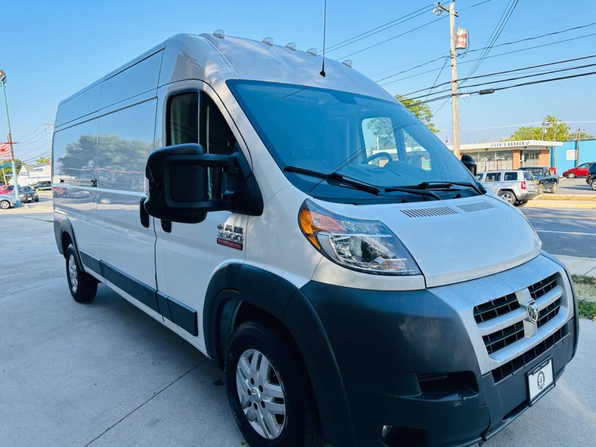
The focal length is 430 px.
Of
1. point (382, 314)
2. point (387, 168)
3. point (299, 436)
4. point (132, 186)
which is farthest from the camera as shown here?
point (132, 186)

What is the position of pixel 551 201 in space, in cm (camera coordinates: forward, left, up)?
(2012, -1181, 103)

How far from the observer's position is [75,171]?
5168 mm

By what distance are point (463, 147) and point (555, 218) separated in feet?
115

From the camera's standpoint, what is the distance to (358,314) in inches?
72.1

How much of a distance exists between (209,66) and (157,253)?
1480 millimetres

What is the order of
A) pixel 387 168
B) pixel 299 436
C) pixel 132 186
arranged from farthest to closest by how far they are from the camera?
pixel 132 186, pixel 387 168, pixel 299 436

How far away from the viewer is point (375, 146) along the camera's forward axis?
9.43 ft

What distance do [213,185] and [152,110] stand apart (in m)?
1.38

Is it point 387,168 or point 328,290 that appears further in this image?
point 387,168

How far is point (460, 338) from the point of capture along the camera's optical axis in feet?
5.88

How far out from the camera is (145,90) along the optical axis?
136 inches

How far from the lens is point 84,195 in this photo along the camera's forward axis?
4.80 m

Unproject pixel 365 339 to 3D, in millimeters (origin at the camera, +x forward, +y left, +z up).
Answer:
(1812, -285, -486)

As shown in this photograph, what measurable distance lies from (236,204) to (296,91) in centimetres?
91

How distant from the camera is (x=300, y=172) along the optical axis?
7.36 feet

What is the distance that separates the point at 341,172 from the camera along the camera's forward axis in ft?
7.81

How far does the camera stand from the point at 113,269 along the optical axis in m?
4.21

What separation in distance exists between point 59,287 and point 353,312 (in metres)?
6.15

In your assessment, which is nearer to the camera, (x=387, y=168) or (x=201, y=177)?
(x=201, y=177)

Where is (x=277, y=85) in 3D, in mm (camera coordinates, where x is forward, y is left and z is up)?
(2736, 129, 876)

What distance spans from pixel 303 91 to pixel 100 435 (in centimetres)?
259

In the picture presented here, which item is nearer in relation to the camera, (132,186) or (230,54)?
(230,54)
